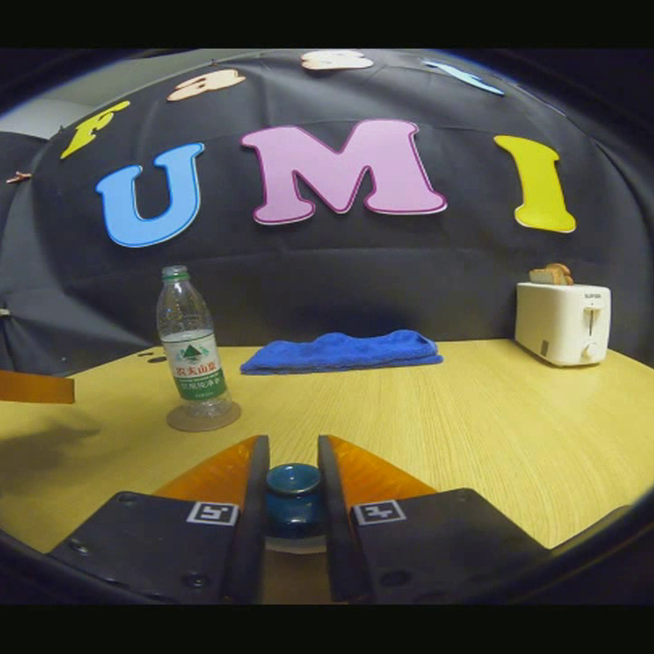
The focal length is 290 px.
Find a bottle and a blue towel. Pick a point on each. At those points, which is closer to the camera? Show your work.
Bottle: pixel (183, 312), depth ≈ 31.2 cm
Blue towel: pixel (336, 352), depth ≈ 52.6 cm
Compare the depths: 31.2 < 52.6
Answer: bottle
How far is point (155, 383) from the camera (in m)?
0.50
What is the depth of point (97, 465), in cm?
23.7
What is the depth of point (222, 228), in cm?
56.5
